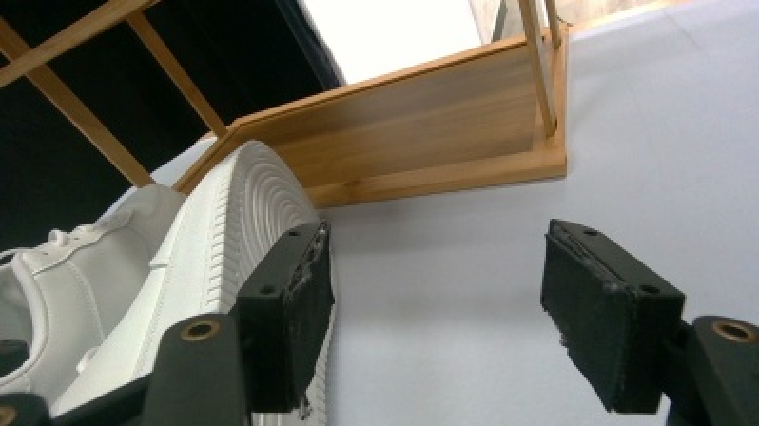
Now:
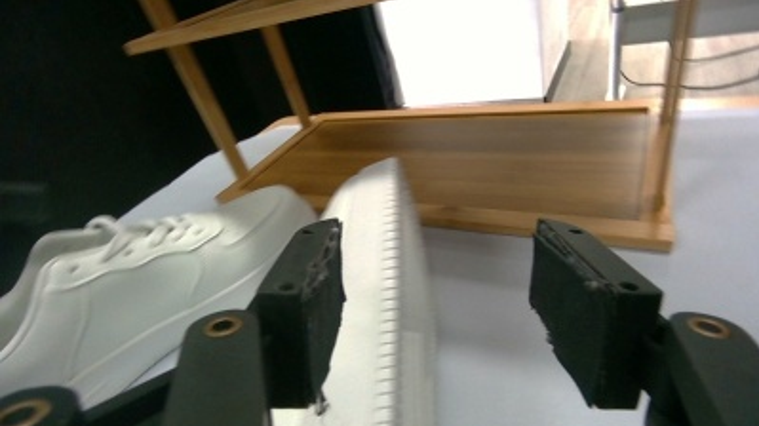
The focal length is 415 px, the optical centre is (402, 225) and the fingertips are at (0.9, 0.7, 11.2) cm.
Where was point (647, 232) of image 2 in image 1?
[540, 161]
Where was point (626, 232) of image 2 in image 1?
[520, 166]
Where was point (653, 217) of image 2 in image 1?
[545, 144]
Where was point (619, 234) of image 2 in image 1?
[513, 169]
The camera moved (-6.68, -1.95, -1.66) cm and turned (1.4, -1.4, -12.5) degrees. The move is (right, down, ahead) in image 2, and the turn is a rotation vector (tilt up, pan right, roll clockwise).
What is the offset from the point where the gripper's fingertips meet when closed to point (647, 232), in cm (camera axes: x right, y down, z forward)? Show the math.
In image 1: (540, 161)
Lens distortion: small
Corrected for the turn = (540, 161) rotated by (-1.4, 1.4, 12.5) degrees = (560, 203)
Disparity in x = 560 − 647 = -87 px
Pixels from centre = 560 − 402 = 158 px
Depth = (focal length × move right − pixels from centre × move ahead) ÷ disparity = (415 × (-6.68) − 158 × (-1.66)) ÷ (-87) = (-2772.2 − (-262.28)) ÷ (-87) = -2509.92 ÷ (-87) = 28.8 cm
Right of the camera = (x − centre x) × depth ÷ focal length = (647 − 402) × 28.8 ÷ 415 = 17.0 cm
Down from the camera = (y − centre y) × depth ÷ focal length = (232 − 225) × 28.8 ÷ 415 = 0.5 cm
From the fingertips = (right, down, depth) − fingertips = (17.0, 0.5, 28.8) − (0.9, 0.7, 11.2) = (16.1, -0.2, 17.6) cm
Between the fingers? no
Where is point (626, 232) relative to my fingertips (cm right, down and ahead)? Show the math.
In image 1: (520, 166)
Lens distortion: small
Corrected for the turn = (520, 166) rotated by (-1.4, 1.4, 12.5) degrees = (540, 204)
Disparity in x = 540 − 626 = -86 px
Pixels from centre = 540 − 402 = 138 px
Depth = (focal length × move right − pixels from centre × move ahead) ÷ disparity = (415 × (-6.68) − 138 × (-1.66)) ÷ (-86) = (-2772.2 − (-229.08)) ÷ (-86) = -2543.12 ÷ (-86) = 29.6 cm
Right of the camera ≈ 16.2 cm
Down from the camera ≈ 0.5 cm
From the fingertips = (right, down, depth) − fingertips = (16.2, 0.5, 29.6) − (0.9, 0.7, 11.2) = (15.3, -0.2, 18.4) cm
Between the fingers? no
